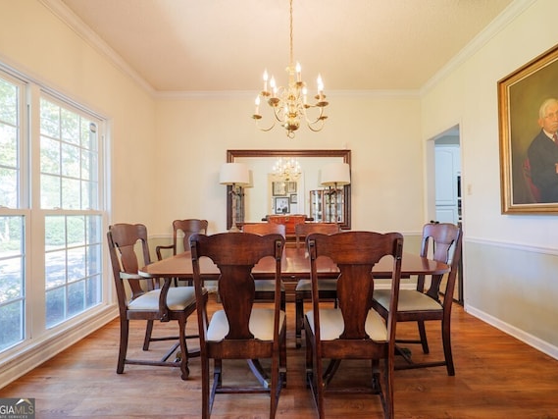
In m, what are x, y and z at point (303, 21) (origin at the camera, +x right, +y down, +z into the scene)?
(0.21, -1.61, 2.42)

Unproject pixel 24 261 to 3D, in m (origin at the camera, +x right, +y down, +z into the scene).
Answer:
(-1.79, 0.37, 2.04)

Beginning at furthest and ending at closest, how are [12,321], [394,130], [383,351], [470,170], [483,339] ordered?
[394,130] > [470,170] > [483,339] > [12,321] > [383,351]

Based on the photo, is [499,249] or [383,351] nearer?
[383,351]

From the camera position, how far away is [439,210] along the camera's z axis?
516 centimetres

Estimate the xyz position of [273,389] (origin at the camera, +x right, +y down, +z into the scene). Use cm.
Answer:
(-3, 88, 139)

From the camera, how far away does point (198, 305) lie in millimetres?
1356

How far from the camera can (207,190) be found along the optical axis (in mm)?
3952

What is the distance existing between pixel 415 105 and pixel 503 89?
1.54 metres

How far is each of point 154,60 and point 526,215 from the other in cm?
384

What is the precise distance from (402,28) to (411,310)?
2.41m

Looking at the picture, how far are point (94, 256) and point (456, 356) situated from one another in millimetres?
3289

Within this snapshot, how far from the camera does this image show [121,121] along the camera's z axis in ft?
10.5

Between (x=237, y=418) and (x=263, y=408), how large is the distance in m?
0.15

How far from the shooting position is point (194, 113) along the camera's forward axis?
156 inches

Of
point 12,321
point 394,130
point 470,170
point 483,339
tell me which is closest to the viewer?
point 12,321

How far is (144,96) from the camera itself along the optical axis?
369cm

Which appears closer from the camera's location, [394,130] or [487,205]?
[487,205]

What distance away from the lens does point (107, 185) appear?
2.98 meters

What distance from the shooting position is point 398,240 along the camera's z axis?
125 cm

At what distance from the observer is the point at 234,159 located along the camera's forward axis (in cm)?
393

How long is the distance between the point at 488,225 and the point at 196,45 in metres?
3.35

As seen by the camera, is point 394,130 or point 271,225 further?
point 394,130
